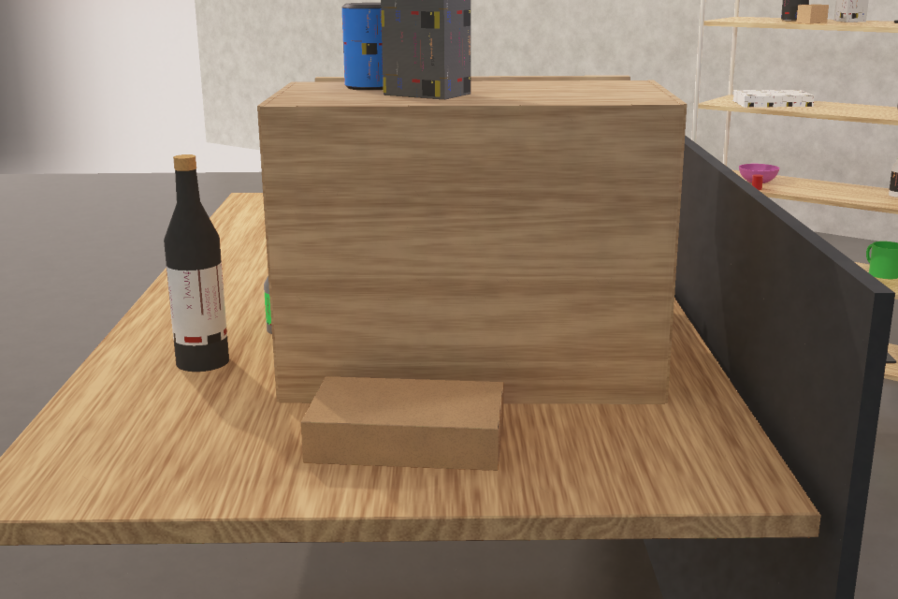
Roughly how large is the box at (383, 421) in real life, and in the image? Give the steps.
Actual size ≈ 22.9 cm
Edge pixels: (303, 418), (501, 426)
Size in pixels = sqrt((501 - 303)^2 + (426 - 418)^2) = 198 px
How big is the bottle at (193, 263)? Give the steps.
Actual size ≈ 30.5 cm
Edge pixels: (183, 154), (203, 370)
Size in pixels = sqrt((203 - 183)^2 + (370 - 154)^2) = 217 px
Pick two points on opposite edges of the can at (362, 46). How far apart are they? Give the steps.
Actual size ≈ 5.1 cm
Edge pixels: (343, 47), (381, 46)
Size in pixels = sqrt((381 - 343)^2 + (47 - 46)^2) = 38 px
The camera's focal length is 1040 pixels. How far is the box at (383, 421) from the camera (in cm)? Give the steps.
Depth = focal length * actual size / size in pixels = 1040 * 22.9 / 198 = 120.3 cm
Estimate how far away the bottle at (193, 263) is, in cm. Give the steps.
Depth = focal length * actual size / size in pixels = 1040 * 30.5 / 217 = 146.2 cm
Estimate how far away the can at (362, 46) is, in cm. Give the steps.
Depth = focal length * actual size / size in pixels = 1040 * 5.1 / 38 = 139.6 cm
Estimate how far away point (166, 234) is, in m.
1.428
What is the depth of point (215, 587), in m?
2.041
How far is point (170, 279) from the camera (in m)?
1.438
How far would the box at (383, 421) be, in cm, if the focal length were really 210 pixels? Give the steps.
Depth = focal length * actual size / size in pixels = 210 * 22.9 / 198 = 24.3 cm
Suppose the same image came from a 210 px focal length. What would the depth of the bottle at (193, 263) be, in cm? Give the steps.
Depth = focal length * actual size / size in pixels = 210 * 30.5 / 217 = 29.5 cm
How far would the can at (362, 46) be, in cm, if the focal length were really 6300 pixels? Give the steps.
Depth = focal length * actual size / size in pixels = 6300 * 5.1 / 38 = 845.5 cm
